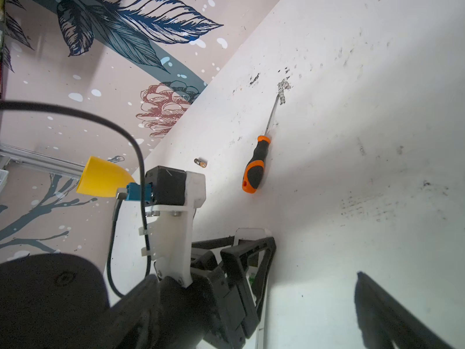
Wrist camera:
<question>How far forward is the screwdriver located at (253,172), measured from the fingertips along where the gripper points?</question>
<answer>17.7 cm</answer>
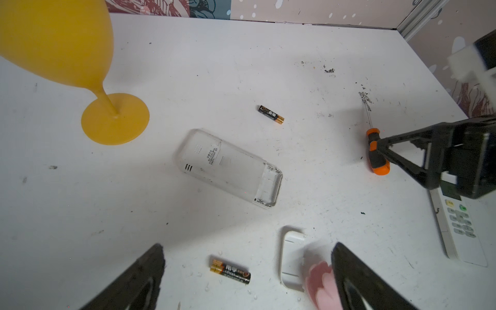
<question>How far forward is the orange-and-black screwdriver, measured from the fingertips along where the gripper points?</question>
<answer>16.7 cm</answer>
